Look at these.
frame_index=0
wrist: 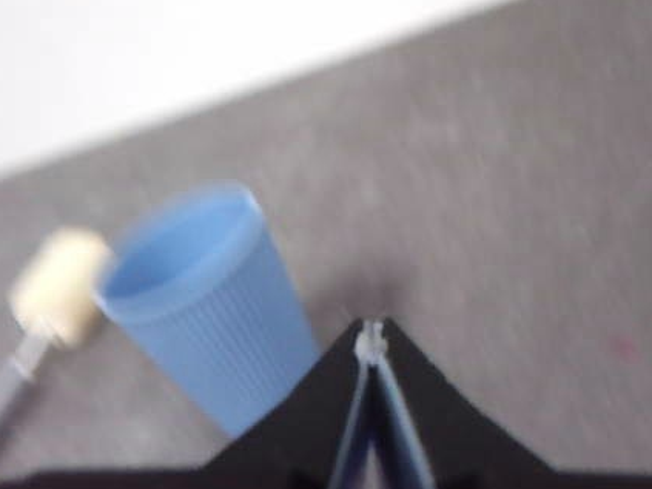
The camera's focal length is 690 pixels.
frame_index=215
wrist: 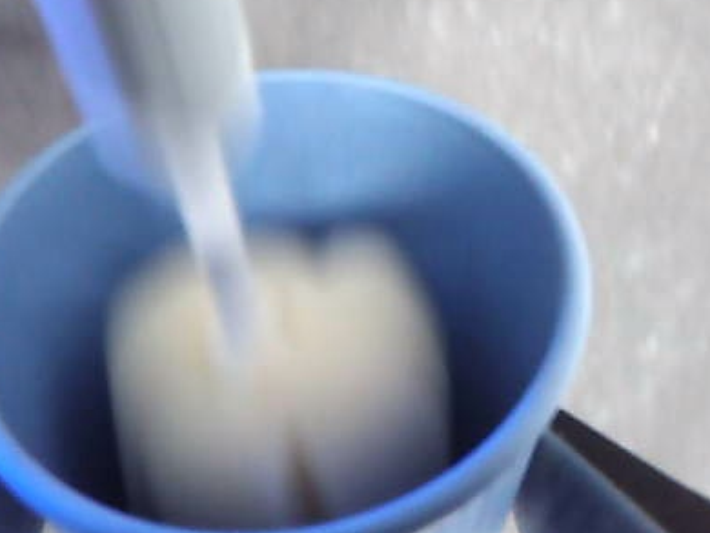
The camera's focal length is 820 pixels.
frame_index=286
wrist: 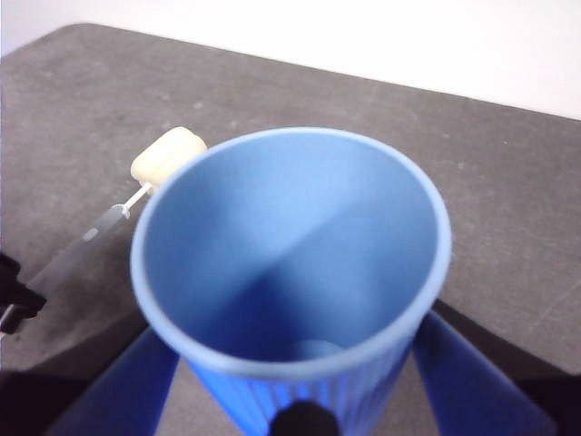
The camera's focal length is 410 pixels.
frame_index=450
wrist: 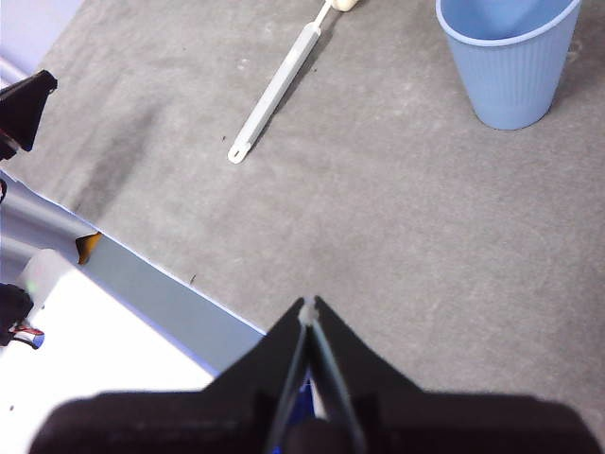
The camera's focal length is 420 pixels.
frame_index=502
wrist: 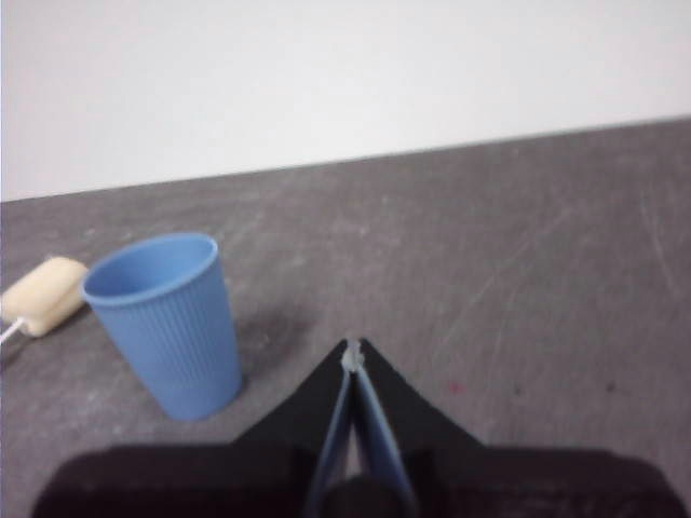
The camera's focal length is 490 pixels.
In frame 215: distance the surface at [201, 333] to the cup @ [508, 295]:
43 mm
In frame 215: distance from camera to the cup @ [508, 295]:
115 mm
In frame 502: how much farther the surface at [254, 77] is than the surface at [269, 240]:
176 mm
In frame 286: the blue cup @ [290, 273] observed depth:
154 mm
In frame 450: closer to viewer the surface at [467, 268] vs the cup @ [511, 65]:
the cup @ [511, 65]
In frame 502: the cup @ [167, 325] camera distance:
277 mm
